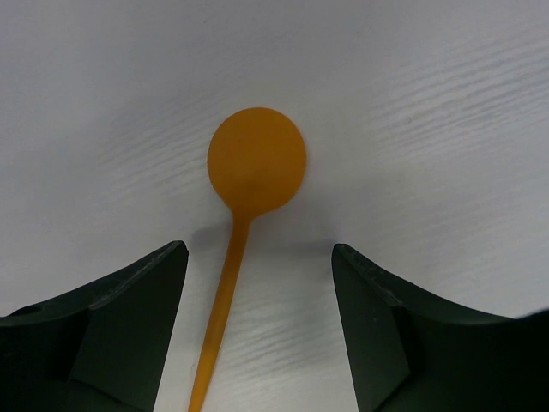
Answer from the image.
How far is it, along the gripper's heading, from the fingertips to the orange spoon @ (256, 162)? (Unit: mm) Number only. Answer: 25
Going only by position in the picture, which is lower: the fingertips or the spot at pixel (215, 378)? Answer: The spot at pixel (215, 378)
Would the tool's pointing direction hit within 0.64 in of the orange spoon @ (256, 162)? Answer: No
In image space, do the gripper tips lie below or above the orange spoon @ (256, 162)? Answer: Below
